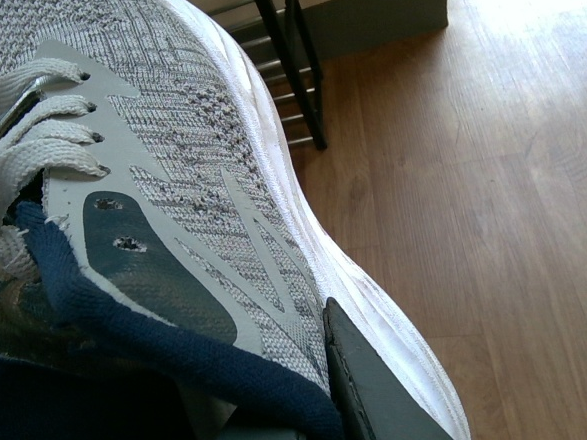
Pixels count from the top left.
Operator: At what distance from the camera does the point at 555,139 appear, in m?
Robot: 0.609
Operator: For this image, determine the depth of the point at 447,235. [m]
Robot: 0.595
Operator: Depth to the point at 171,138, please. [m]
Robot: 0.099
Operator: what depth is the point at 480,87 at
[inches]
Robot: 27.0
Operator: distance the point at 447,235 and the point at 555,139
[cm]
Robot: 22.3
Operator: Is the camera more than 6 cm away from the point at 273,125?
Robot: Yes
